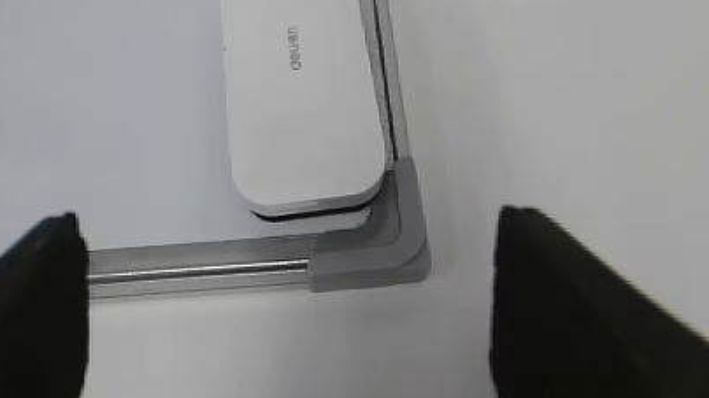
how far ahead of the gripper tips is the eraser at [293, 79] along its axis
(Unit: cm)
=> 22.0 cm more.
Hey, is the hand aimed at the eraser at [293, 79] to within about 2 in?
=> No.
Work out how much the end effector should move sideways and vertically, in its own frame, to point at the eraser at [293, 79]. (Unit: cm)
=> You'd move 0.7 cm to the right and 6.8 cm down.
